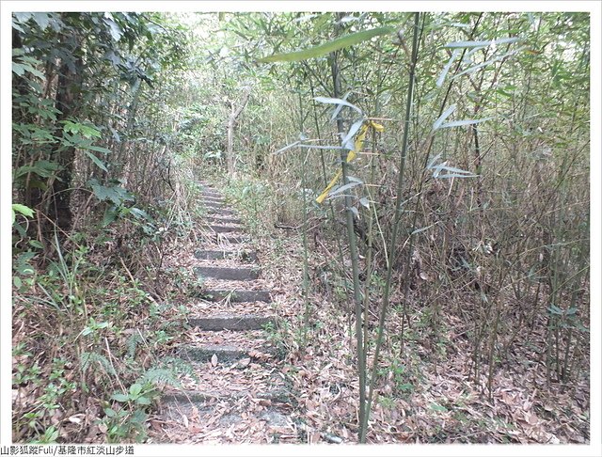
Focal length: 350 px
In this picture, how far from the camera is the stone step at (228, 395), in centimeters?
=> Roughly 240.5 centimeters.
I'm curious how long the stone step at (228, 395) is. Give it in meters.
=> Roughly 0.877 meters.
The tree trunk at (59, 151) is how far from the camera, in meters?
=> Roughly 2.557 meters.
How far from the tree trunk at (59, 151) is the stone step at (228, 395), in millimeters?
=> Roughly 2107 millimeters.
